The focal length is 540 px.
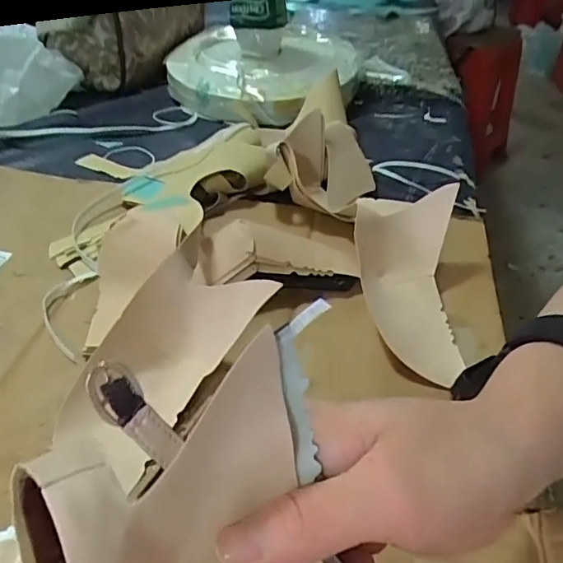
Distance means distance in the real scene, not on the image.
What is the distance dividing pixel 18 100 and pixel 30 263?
246mm

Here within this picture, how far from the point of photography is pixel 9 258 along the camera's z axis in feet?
1.36

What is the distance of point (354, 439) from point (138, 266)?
0.766 feet

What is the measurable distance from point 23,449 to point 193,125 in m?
0.43

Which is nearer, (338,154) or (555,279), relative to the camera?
(338,154)

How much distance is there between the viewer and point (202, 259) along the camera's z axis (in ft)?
1.21

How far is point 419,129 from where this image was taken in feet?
2.06

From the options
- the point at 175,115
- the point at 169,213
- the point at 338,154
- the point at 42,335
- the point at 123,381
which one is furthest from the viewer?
the point at 175,115

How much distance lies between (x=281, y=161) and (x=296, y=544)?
1.132 feet

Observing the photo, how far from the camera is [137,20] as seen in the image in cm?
65.9

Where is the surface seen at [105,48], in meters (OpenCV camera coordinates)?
(-0.209, -0.278, 0.645)

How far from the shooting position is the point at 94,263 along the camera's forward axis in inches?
15.93

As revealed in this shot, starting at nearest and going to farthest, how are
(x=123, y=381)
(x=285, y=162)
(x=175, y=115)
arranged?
1. (x=123, y=381)
2. (x=285, y=162)
3. (x=175, y=115)

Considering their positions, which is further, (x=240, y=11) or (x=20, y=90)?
(x=240, y=11)

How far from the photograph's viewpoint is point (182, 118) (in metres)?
0.62

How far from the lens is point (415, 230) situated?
399 mm

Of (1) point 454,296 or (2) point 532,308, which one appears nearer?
(1) point 454,296

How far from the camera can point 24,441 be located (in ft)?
0.96

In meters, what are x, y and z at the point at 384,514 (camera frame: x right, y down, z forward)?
(0.030, 0.068, 0.158)

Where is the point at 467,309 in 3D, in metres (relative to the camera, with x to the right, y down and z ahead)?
(0.129, 0.019, 0.376)

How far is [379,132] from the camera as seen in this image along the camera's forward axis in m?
0.61

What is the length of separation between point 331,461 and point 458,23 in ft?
6.54

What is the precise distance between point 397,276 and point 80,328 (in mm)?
222
